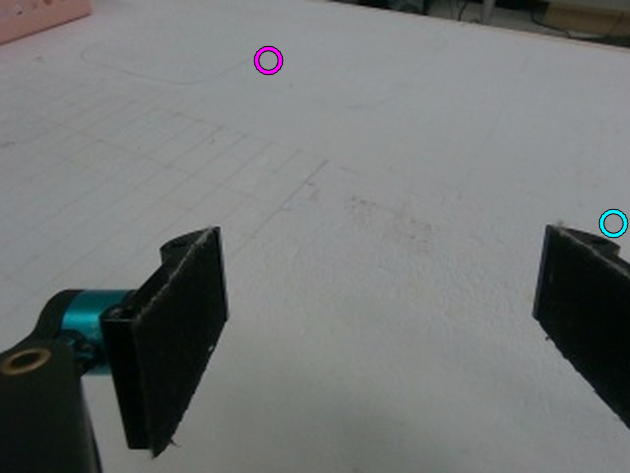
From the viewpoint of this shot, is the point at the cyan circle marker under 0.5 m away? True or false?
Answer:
True
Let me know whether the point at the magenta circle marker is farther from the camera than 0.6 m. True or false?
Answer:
False
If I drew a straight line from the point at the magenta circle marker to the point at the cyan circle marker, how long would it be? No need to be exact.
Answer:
0.28 m
